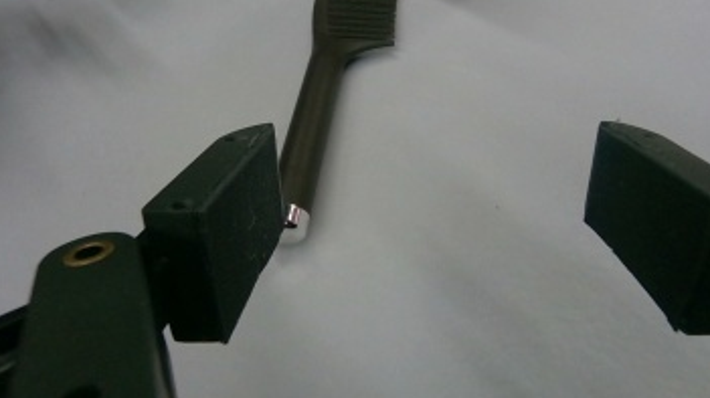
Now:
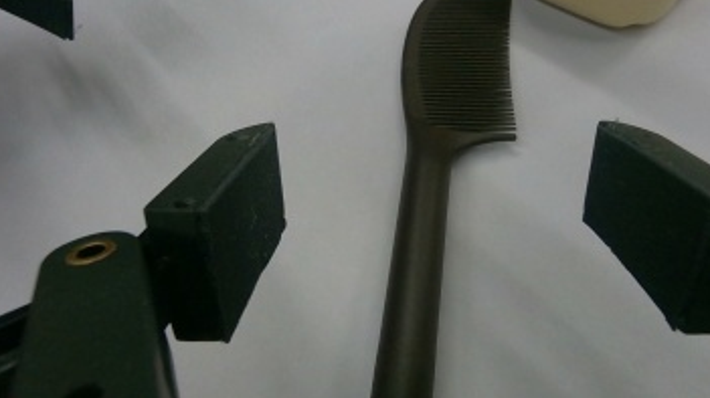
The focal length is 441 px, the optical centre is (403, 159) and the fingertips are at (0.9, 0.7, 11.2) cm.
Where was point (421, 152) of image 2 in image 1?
[320, 54]
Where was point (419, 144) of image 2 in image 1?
[320, 49]
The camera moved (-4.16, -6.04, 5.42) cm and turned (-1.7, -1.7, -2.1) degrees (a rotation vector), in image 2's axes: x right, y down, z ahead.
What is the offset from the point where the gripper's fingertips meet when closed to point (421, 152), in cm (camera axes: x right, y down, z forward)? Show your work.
In image 1: (320, 54)
Lens distortion: small
With the camera's turn undone = (320, 54) rotated by (1.7, 1.7, 2.1) degrees = (337, 38)
Shift in y = 38 - 152 = -114 px
Pixels from centre = 38 - 159 = -121 px
Depth = (focal length × move down - pixels from centre × move ahead) / shift = (441 × (-6.04) - (-121) × 5.42) / (-114) = (-2663.64 - (-655.82)) / (-114) = -2007.82 / (-114) = 17.6 cm
Right of the camera = (x - centre x) × depth / focal length = (421 - 403) × 17.6 / 441 = 0.7 cm
Down from the camera = (y - centre y) × depth / focal length = (152 - 159) × 17.6 / 441 = -0.3 cm
Offset = (right, down, depth) - fingertips = (0.7, -0.3, 17.6) - (0.9, 0.7, 11.2) = (-0.2, -1.0, 6.4) cm
Between the fingers? no
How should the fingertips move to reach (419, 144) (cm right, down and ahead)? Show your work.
In image 1: (320, 49)
Lens distortion: small
With the camera's turn undone = (320, 49) rotated by (1.7, 1.7, 2.1) degrees = (337, 33)
Shift in y = 33 - 144 = -111 px
Pixels from centre = 33 - 159 = -126 px
Depth = (focal length × move down - pixels from centre × move ahead) / shift = (441 × (-6.04) - (-126) × 5.42) / (-111) = (-2663.64 - (-682.92)) / (-111) = -1980.72 / (-111) = 17.8 cm
Right of the camera = (x - centre x) × depth / focal length = (419 - 403) × 17.8 / 441 = 0.6 cm
Down from the camera = (y - centre y) × depth / focal length = (144 - 159) × 17.8 / 441 = -0.6 cm
Offset = (right, down, depth) - fingertips = (0.6, -0.6, 17.8) - (0.9, 0.7, 11.2) = (-0.3, -1.3, 6.6) cm
Between the fingers? no
